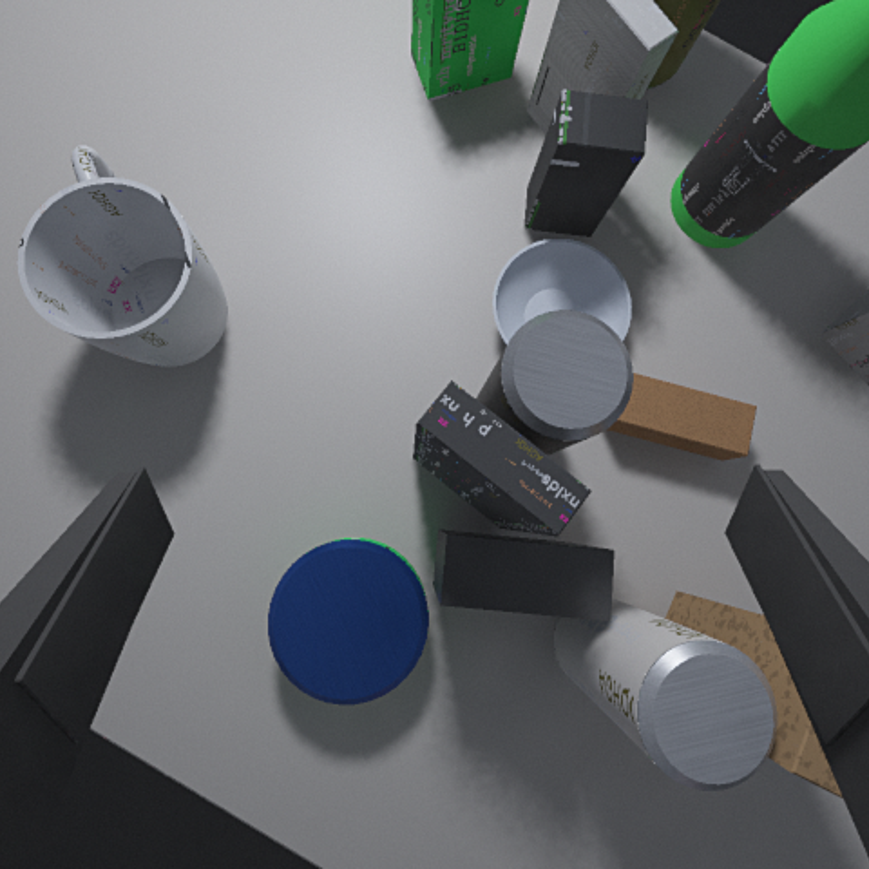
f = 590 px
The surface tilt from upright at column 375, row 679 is 89 degrees.
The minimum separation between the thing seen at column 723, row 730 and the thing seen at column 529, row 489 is 60 millimetres.
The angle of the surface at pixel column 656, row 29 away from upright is 89 degrees.
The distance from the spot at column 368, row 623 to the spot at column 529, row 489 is 139 millimetres.
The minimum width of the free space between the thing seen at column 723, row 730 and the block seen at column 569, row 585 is 4 millimetres.
